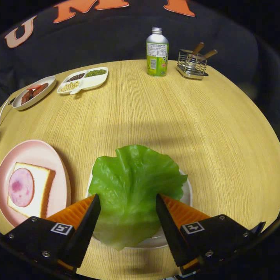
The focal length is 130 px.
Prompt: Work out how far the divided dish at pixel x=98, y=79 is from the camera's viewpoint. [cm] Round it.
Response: about 32 centimetres

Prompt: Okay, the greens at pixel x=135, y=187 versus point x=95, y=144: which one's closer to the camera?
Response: the greens at pixel x=135, y=187

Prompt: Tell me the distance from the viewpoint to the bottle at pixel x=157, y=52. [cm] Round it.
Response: about 26 centimetres

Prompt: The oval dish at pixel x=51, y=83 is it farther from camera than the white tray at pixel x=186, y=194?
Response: yep

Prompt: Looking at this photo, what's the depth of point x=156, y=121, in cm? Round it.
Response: about 23 centimetres

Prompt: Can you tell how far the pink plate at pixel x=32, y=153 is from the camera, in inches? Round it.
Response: about 7 inches

